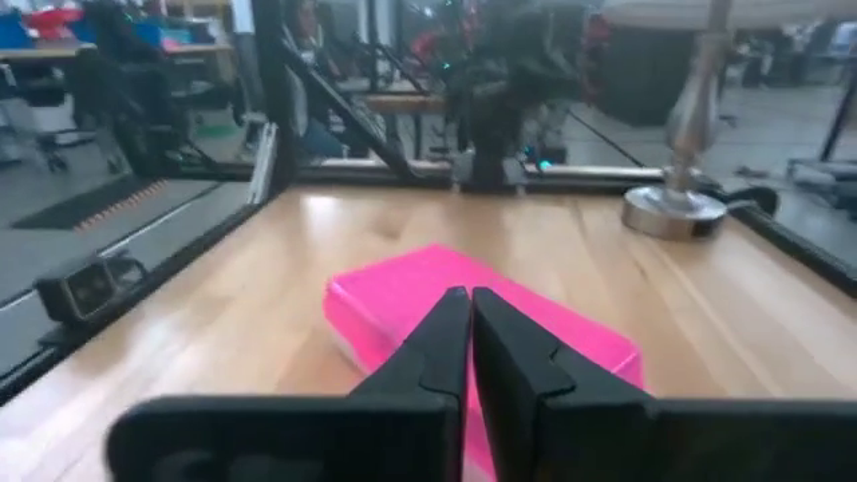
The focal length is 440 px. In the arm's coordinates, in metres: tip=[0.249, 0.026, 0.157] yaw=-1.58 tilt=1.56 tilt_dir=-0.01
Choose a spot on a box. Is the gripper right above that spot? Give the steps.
Box: at (390, 293)
Going straight down, the gripper lands: below the picture
Offset right in the picture ≈ -0.040 m
Offset up in the picture ≈ 0.193 m
Picture right, in the arm's axes = (cos(yaw), sin(yaw)) = (cos(-1.58), sin(-1.58)) = (-0.009, -1.000)
Picture up, in the arm's axes = (-sin(yaw), cos(yaw)) = (1.000, -0.009)
Move = offset right × picture right + offset up × picture up = -0.040 × (-0.009, -1.000) + 0.193 × (1.000, -0.009) = (0.193, 0.038) m
Target = tip + move = (0.249, 0.026) + (0.193, 0.038) = (0.442, 0.064) m
Distance to move = √(0.193² + 0.038²) = 0.197 m
Lined up (within 0.02 m)? 0.197 ≥ 0.02, so no
